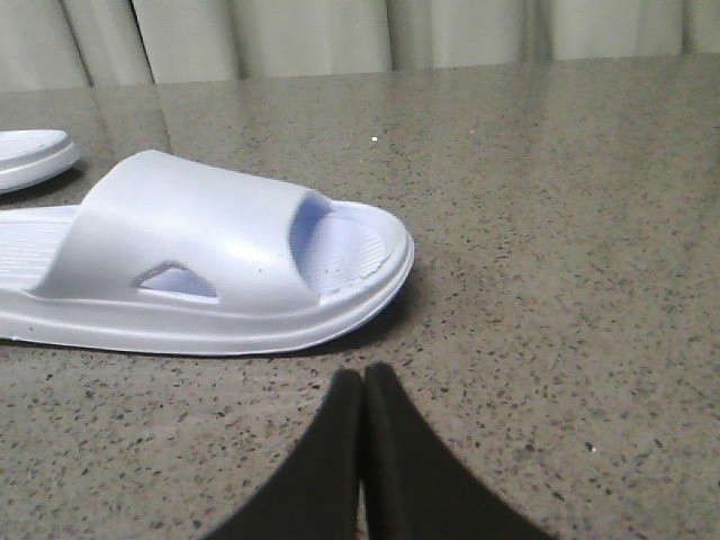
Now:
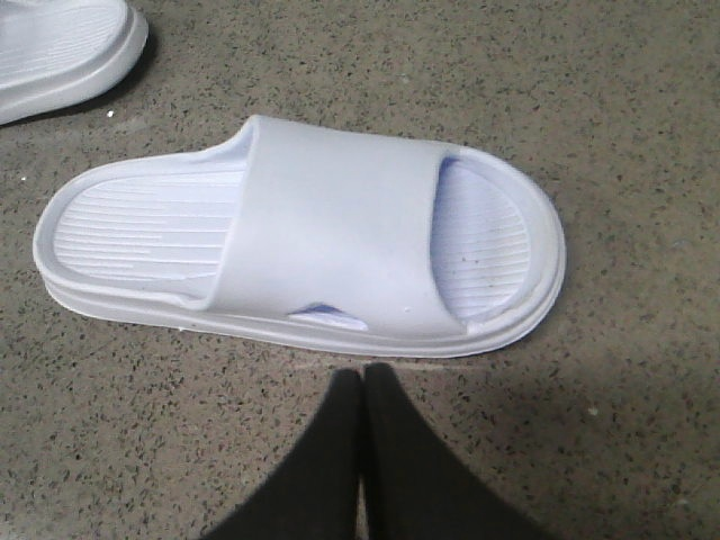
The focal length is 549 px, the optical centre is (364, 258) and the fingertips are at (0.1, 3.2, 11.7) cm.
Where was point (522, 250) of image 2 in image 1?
[377, 254]
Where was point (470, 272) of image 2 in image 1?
[331, 278]
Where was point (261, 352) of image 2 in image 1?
[98, 361]
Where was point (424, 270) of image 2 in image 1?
[282, 243]
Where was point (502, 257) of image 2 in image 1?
[360, 263]
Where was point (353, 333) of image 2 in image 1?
[203, 311]
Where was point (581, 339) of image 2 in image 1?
[433, 338]
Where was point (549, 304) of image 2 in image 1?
[399, 281]
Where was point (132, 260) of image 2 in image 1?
out of view
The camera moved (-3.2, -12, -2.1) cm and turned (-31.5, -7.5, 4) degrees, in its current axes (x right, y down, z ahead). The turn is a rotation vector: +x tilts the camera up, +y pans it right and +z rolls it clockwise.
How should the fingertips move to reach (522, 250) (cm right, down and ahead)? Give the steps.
Same point in image 1: (377, 254)
Lens distortion: small
Without the rotation = (377, 254) rotated by (31.5, 7.5, -4) degrees = (448, -91)
Shift in y = -91 − 250 = -341 px
Pixels from centre = -91 − 258 = -349 px
Depth = (focal length × move down − pixels from centre × move ahead) / shift = (549 × (-12) − (-349) × (-2.1)) / (-341) = (-6588 − 732.9) / (-341) = -7320.9 / (-341) = 21.5 cm
Right of the camera = (x − centre x) × depth / focal length = (522 − 364) × 21.5 / 549 = 6.2 cm
Down from the camera = (y − centre y) × depth / focal length = (250 − 258) × 21.5 / 549 = -0.3 cm
From the fingertips = (right, down, depth) − fingertips = (6.2, -0.3, 21.5) − (0.1, 3.2, 11.7) = (6.1, -3.5, 9.8) cm
Between the fingers? no
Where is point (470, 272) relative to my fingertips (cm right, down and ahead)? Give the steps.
Same point in image 1: (331, 278)
Lens distortion: small
Without the rotation = (331, 278) rotated by (31.5, 7.5, -4) degrees = (395, -52)
Shift in y = -52 − 272 = -324 px
Pixels from centre = -52 − 258 = -310 px
Depth = (focal length × move down − pixels from centre × move ahead) / shift = (549 × (-12) − (-310) × (-2.1)) / (-324) = (-6588 − 651) / (-324) = -7239 / (-324) = 22.3 cm
Right of the camera = (x − centre x) × depth / focal length = (470 − 364) × 22.3 / 549 = 4.3 cm
Down from the camera = (y − centre y) × depth / focal length = (272 − 258) × 22.3 / 549 = 0.6 cm
From the fingertips = (right, down, depth) − fingertips = (4.3, 0.6, 22.3) − (0.1, 3.2, 11.7) = (4.2, -2.6, 10.6) cm
Between the fingers? no
